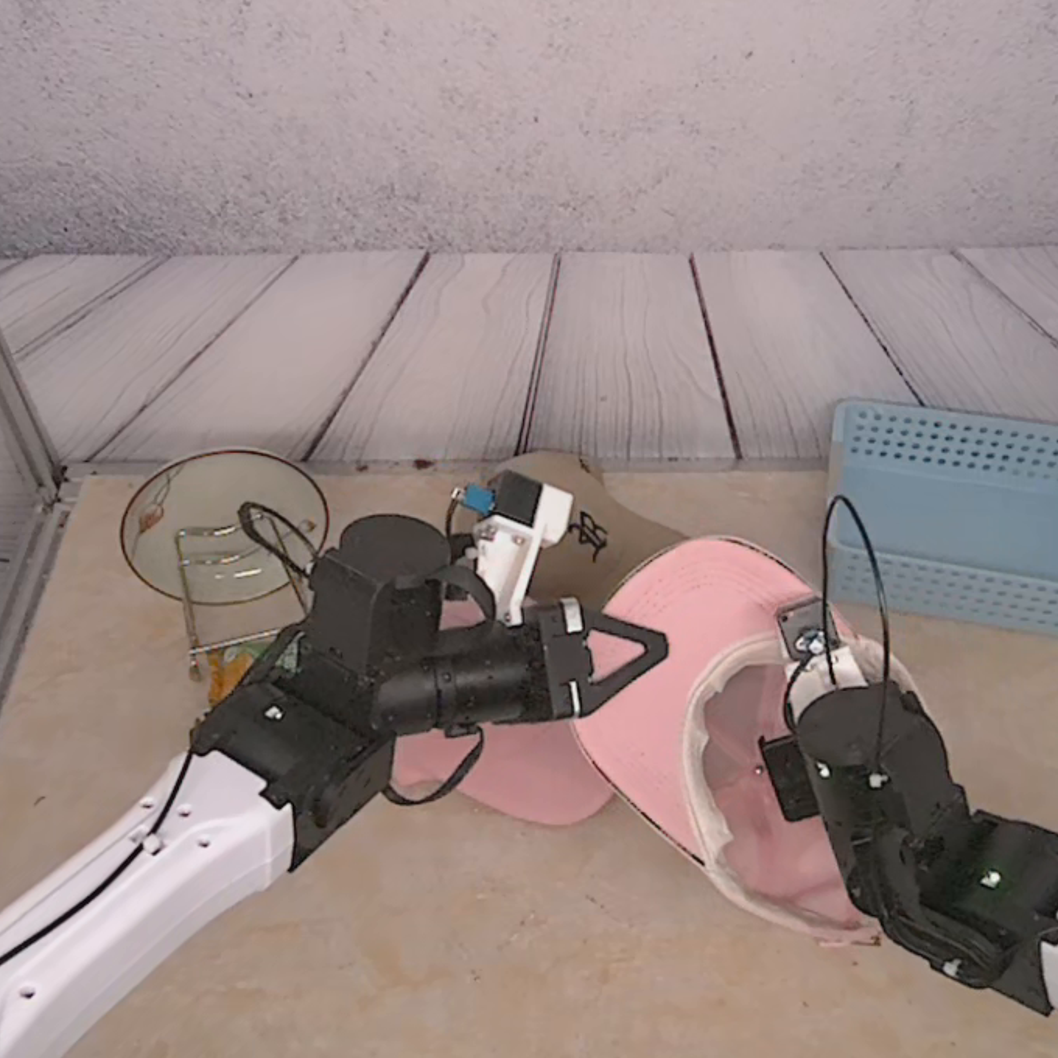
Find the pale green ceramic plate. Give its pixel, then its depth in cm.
(182, 531), 100.6 cm
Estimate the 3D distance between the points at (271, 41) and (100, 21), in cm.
13.3
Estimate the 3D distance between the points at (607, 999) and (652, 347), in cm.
60.6
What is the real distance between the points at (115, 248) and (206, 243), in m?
0.08
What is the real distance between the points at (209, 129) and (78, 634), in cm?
47.6
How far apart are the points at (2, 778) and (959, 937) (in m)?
0.79
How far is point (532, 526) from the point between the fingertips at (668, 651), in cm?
11.6
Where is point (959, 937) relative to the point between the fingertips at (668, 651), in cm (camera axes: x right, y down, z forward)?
12.7, 12.9, -13.8
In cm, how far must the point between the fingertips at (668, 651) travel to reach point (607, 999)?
32.1
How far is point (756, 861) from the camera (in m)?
0.79
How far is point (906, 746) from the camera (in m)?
0.58
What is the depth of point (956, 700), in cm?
105.4
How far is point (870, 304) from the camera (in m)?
1.13
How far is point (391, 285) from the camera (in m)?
1.10
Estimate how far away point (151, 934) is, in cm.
49.6
